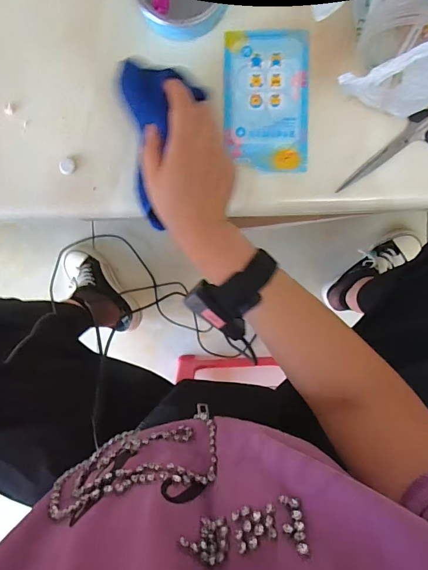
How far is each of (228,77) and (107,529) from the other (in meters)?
0.410

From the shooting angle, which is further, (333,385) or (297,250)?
(297,250)

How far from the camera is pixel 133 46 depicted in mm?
379

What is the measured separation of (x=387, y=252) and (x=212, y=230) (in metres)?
0.581

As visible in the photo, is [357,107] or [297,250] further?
[297,250]

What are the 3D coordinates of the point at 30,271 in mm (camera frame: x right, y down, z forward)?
(-479, -35, 931)

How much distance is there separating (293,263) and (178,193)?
1.846 feet

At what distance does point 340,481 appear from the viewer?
202 millimetres

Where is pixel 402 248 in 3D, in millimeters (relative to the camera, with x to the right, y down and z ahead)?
(400, -78, 761)

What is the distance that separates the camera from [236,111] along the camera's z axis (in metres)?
0.382

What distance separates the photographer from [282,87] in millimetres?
379

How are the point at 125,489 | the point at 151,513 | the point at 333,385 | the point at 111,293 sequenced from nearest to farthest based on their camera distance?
the point at 151,513 → the point at 125,489 → the point at 333,385 → the point at 111,293

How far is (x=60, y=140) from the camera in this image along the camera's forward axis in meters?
0.394

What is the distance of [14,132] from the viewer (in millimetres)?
397

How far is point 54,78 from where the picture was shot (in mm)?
393

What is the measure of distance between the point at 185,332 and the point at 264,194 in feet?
1.763

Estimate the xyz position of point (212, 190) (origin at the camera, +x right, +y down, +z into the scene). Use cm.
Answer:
(-0.2, -8.6, 32.6)

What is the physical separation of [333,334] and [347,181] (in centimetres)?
17.7

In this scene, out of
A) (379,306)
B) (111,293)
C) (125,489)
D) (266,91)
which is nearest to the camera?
(125,489)

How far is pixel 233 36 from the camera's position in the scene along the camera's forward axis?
37.9 centimetres

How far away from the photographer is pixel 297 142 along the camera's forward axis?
0.382 m

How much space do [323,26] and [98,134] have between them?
10.29 inches
